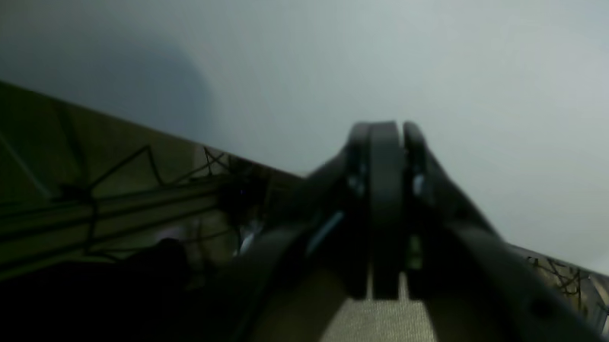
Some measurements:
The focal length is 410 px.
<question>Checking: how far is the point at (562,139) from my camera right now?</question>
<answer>0.175 metres</answer>
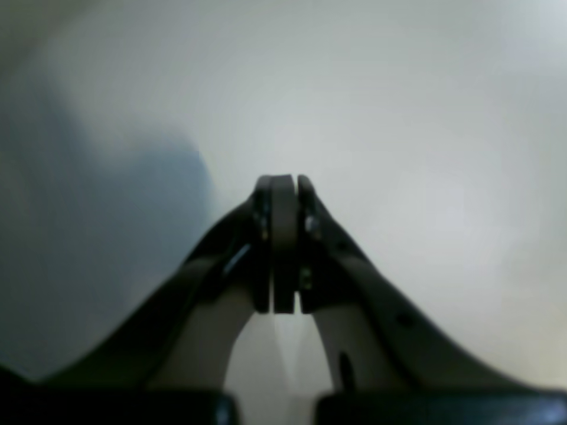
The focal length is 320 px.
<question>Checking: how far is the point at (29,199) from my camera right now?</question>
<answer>0.221 metres</answer>
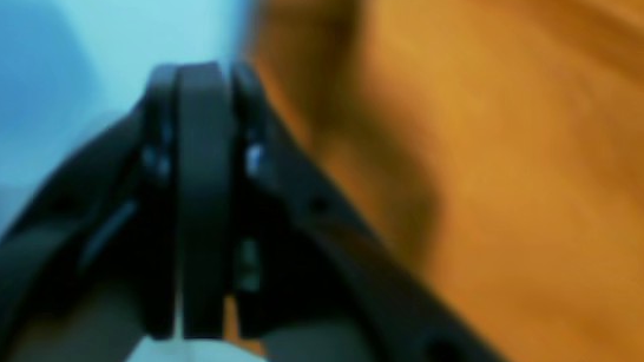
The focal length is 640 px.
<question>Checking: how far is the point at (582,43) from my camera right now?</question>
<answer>0.165 metres</answer>
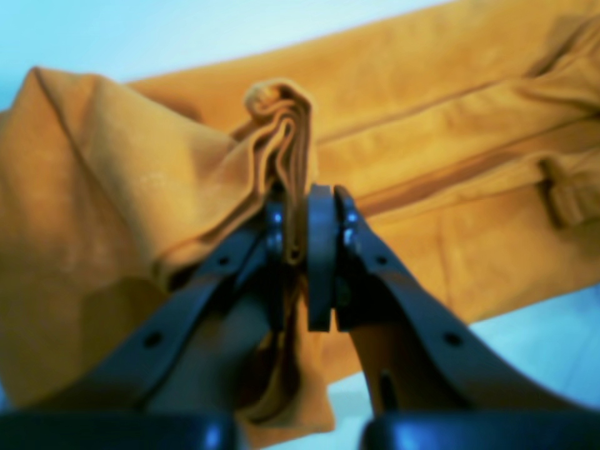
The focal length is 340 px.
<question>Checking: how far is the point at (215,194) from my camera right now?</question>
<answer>0.119 metres</answer>
